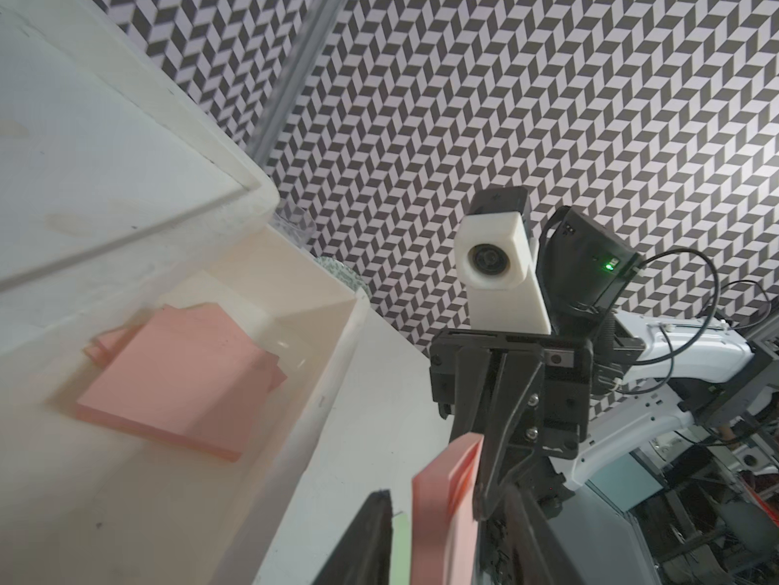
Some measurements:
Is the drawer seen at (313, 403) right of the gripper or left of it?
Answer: Left
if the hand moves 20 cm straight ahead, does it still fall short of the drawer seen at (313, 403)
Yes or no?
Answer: No
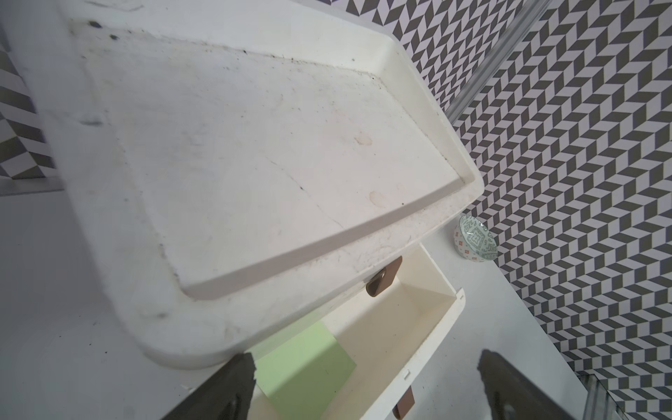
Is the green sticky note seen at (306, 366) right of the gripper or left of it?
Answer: Left
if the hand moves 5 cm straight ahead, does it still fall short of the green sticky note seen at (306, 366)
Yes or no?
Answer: Yes
